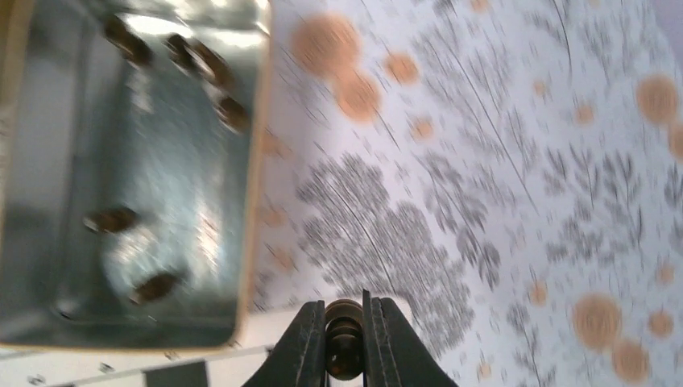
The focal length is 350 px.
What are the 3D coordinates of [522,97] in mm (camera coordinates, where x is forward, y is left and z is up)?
(255, -133, 74)

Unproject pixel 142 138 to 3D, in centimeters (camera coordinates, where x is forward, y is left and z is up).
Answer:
(21.5, 12.5, 3.6)

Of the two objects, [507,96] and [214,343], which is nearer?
[214,343]

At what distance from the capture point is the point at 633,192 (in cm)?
26.3

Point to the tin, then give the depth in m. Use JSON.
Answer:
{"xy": [48, 201], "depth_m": 0.201}

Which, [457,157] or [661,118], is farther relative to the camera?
[661,118]

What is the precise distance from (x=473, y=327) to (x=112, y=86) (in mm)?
284

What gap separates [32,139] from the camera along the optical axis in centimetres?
20.7

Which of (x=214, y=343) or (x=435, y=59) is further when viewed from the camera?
(x=435, y=59)

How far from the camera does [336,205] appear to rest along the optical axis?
0.23 meters

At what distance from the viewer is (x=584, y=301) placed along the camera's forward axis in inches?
9.94

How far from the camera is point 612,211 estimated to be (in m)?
0.26

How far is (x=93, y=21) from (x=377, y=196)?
0.683 feet

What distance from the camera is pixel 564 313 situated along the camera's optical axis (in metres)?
0.25

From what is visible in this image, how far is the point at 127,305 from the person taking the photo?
0.684ft

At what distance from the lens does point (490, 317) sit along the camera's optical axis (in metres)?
0.24

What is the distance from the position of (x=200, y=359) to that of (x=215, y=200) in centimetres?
9.9

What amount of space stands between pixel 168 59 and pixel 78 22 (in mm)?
54
